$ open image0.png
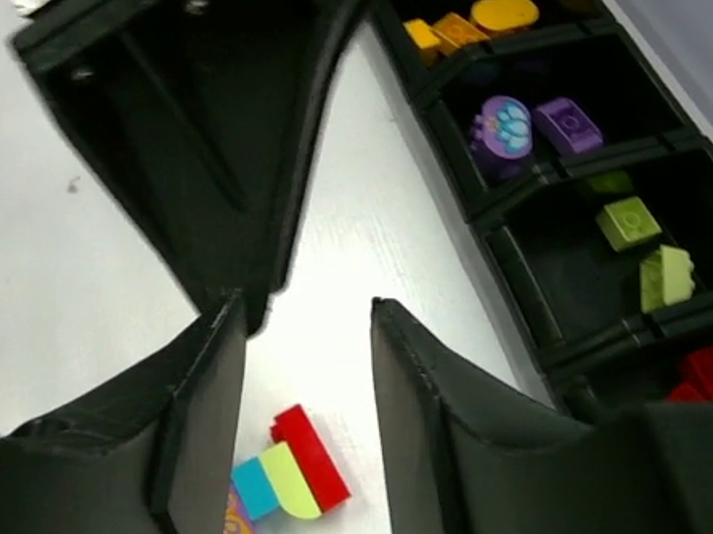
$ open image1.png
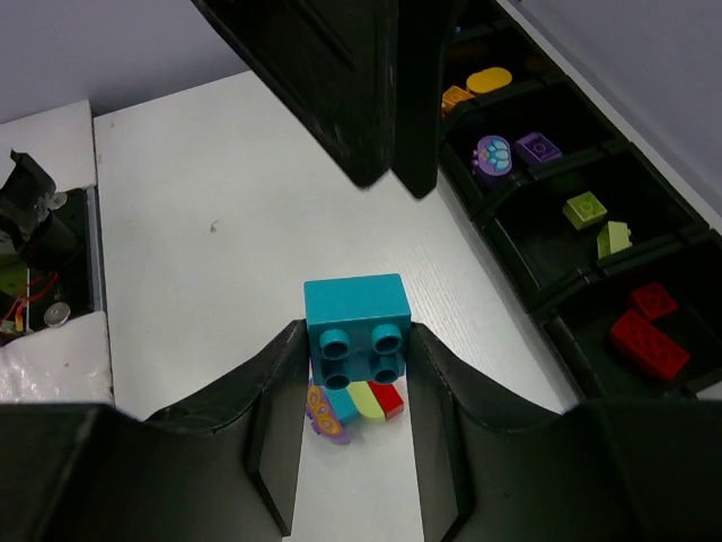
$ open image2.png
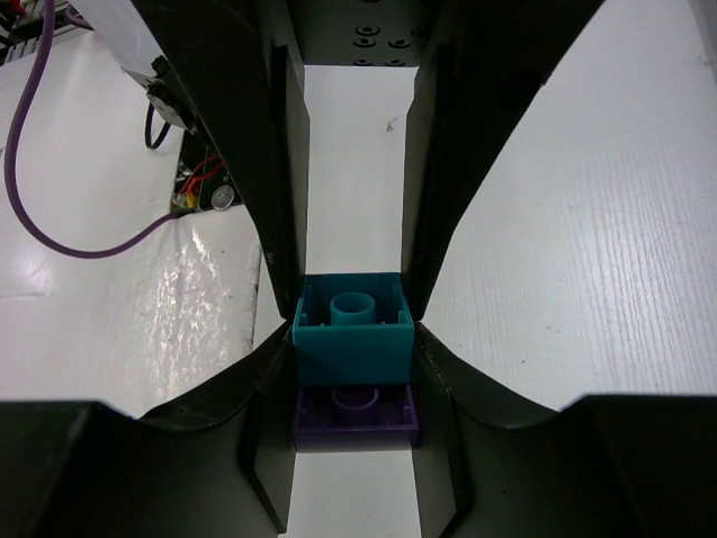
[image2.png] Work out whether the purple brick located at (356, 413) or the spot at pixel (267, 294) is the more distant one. I'd go with the spot at pixel (267, 294).
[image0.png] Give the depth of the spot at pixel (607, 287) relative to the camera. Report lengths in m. Around 0.500 m.
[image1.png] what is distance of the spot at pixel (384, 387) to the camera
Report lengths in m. I'd estimate 0.406 m.
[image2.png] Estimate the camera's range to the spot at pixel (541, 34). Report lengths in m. Roughly 0.074 m from the viewpoint.
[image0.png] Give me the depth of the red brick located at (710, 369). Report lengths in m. Its depth is about 0.454 m.
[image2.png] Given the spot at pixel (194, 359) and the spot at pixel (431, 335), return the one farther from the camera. The spot at pixel (194, 359) is more distant.
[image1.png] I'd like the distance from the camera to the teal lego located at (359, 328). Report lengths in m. The camera is 0.133 m from the teal lego located at (359, 328).
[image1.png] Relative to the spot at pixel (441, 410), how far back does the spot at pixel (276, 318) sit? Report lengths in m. By about 0.405 m.
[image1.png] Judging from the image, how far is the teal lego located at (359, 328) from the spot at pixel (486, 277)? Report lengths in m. Roughly 0.383 m in a straight line.
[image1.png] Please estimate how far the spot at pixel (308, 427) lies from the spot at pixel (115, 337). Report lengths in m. Roughly 0.241 m in a straight line.
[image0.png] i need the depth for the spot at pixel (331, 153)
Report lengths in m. It's about 0.530 m away.
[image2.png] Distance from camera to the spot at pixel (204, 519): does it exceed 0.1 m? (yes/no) no
